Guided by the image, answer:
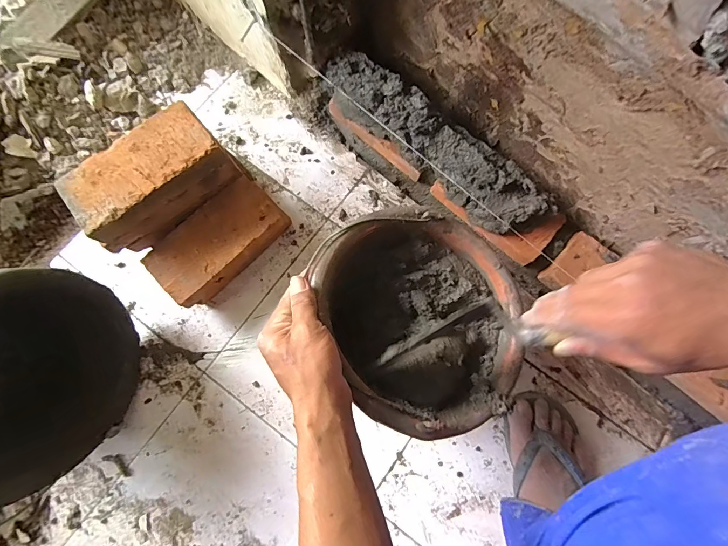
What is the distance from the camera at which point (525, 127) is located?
1.712ft

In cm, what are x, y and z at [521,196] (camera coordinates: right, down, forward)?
(22.3, -10.8, 54.0)

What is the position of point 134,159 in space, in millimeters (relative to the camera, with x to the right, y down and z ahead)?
(-282, -140, 467)

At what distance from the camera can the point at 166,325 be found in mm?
576

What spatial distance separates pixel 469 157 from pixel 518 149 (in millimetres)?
91

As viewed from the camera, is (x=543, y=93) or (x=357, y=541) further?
(x=543, y=93)

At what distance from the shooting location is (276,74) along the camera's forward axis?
24.21 inches

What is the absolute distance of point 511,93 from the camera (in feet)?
1.626

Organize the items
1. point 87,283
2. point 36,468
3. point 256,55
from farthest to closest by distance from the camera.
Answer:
point 256,55 > point 87,283 > point 36,468

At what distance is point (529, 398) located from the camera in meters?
0.546

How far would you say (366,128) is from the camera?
1.926 feet

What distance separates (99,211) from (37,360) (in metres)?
0.184

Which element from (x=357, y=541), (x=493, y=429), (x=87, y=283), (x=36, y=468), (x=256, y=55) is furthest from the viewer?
(x=256, y=55)

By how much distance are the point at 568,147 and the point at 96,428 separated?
0.712 meters

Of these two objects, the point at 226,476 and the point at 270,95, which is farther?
the point at 270,95

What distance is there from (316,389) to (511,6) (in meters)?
0.442

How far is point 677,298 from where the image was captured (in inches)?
10.12

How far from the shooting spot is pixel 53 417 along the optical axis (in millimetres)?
448

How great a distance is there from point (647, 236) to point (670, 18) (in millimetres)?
293

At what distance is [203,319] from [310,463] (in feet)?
1.182

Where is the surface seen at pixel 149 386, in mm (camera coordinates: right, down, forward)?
(-314, 165, 556)

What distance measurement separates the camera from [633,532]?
225 millimetres

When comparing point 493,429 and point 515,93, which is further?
point 493,429
